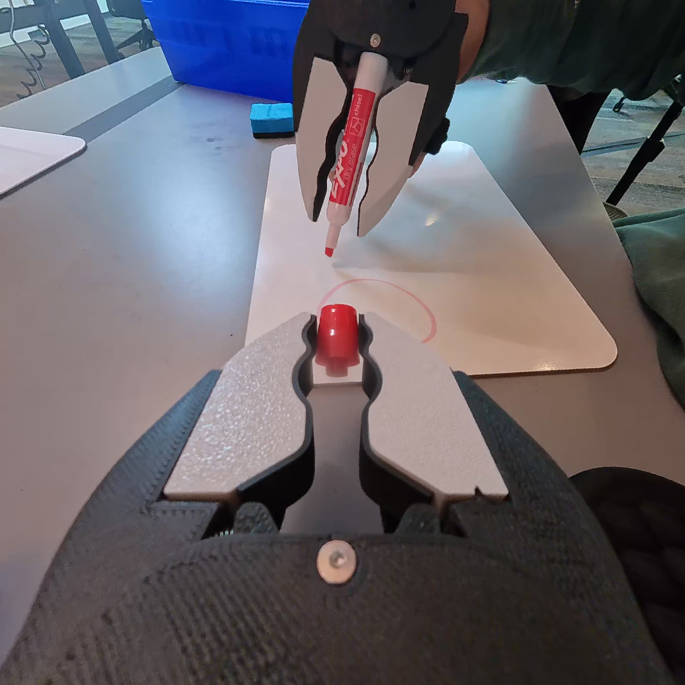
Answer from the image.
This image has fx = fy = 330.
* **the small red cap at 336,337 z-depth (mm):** 127
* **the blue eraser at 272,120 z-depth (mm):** 380
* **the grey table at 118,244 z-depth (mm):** 263
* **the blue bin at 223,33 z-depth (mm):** 431
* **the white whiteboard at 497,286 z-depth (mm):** 239
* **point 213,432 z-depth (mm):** 76
